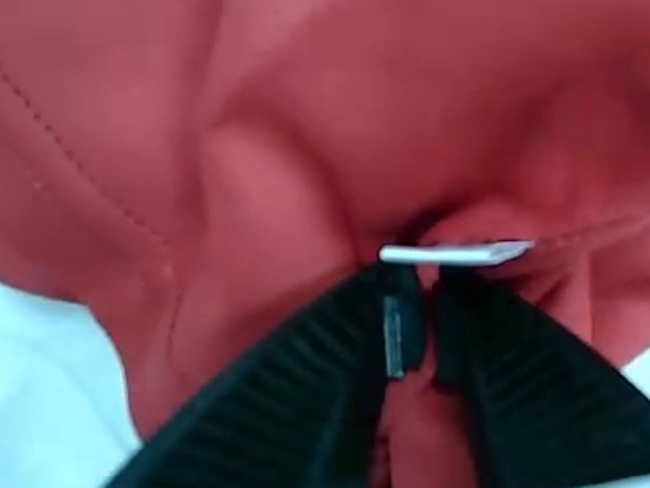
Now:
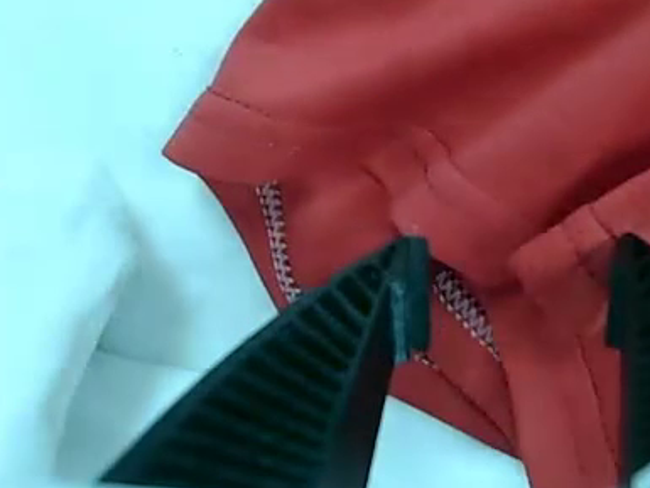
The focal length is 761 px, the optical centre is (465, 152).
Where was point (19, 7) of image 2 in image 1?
out of view
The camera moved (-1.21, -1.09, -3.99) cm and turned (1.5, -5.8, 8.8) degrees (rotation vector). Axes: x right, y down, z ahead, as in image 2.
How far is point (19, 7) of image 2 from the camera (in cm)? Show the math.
Same point in image 1: out of view, so can't triangulate
Estimated depth ≈ 19.7 cm
